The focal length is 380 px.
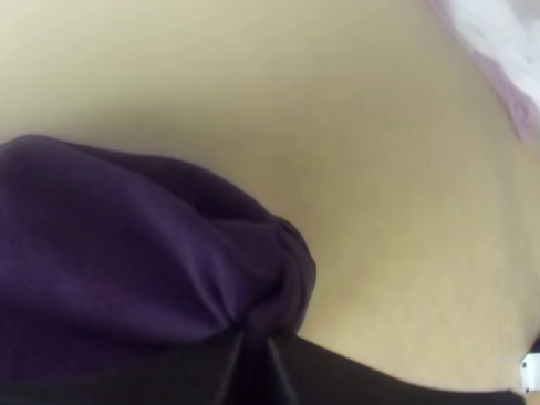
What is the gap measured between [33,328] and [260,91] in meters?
0.253

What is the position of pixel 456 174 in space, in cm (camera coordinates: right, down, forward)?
(21.9, -3.7, 41.2)

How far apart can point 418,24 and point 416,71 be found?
109mm

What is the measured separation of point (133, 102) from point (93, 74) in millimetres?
41

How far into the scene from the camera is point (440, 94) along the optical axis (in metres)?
0.448

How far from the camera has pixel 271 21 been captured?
35.6 centimetres

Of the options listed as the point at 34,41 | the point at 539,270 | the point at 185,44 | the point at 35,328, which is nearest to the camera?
the point at 35,328

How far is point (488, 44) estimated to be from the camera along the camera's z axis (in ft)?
1.624

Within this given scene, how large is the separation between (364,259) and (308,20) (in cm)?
25.6

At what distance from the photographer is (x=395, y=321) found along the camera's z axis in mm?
314

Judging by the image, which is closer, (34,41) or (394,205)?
(34,41)

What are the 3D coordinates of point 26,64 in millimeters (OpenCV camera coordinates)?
(-187, -113, 240)

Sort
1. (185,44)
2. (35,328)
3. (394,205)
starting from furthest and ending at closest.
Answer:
(394,205) > (185,44) > (35,328)

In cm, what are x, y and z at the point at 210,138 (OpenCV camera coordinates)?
(-4.5, -4.9, 28.8)

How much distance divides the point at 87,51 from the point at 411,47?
388mm

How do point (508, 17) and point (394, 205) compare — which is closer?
point (394, 205)

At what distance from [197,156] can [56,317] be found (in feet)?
0.509

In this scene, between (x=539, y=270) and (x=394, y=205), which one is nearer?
(x=394, y=205)

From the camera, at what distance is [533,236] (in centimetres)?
47.0

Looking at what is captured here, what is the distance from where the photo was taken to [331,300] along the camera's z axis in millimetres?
292

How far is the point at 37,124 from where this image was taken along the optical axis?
23.4 centimetres

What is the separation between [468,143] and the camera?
445 millimetres

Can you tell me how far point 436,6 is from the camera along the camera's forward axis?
51.7 centimetres
